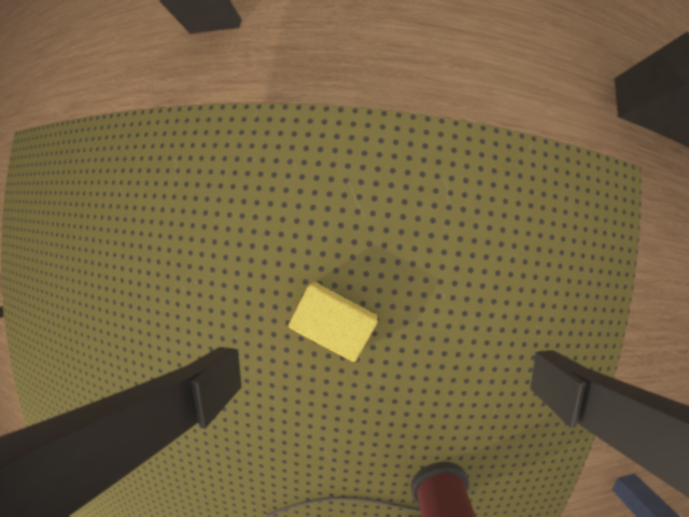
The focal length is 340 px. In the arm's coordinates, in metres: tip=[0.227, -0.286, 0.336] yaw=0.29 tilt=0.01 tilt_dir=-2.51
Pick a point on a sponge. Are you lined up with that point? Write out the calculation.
Sponge: at (334, 321)
Going straight down, the gripper lands at: (379, 276)
Gap right in the image: about -0.053 m
Gap up in the image: about -0.051 m
Image right, in the arm's axes = (cos(yaw), sin(yaw)) = (cos(0.29), sin(0.29)) = (0.958, 0.286)
Image up, in the arm's axes = (-sin(yaw), cos(yaw)) = (-0.286, 0.958)
Move = gap right * image right + gap up * image up = -0.053 * (0.958, 0.286) + (-0.051) * (-0.286, 0.958) = (-0.036, -0.064) m
New position = tip + move = (0.227, -0.286) + (-0.036, -0.064) = (0.191, -0.350) m
Distance to move = sqrt((-0.036)^2 + (-0.064)^2) = 0.073 m
Lined up (within 0.02 m)? 0.073 >= 0.02, so no
